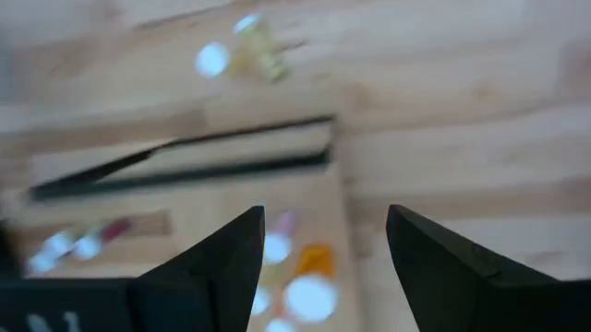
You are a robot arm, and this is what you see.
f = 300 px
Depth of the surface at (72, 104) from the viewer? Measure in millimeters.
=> roughly 370 millimeters
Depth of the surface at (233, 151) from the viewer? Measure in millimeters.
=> roughly 310 millimeters
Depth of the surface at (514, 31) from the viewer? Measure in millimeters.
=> roughly 282 millimeters
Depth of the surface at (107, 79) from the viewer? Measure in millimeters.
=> roughly 354 millimeters
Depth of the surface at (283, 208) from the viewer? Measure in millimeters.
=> roughly 320 millimeters
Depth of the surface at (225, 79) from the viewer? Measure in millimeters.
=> roughly 335 millimeters
